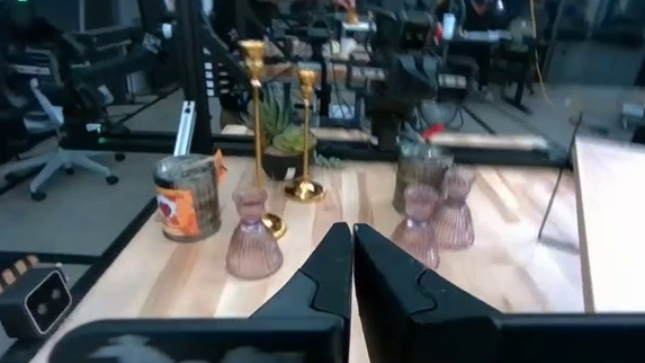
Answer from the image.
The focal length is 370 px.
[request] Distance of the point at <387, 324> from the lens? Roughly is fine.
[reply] Maybe 3 in.
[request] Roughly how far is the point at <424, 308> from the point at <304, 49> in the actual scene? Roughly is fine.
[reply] It's about 67 in.
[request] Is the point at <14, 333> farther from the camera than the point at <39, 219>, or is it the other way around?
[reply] The point at <39, 219>.
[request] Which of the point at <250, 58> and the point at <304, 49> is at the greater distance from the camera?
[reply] That's the point at <304, 49>.
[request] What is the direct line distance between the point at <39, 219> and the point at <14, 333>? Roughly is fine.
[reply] Best guess: 79 in.
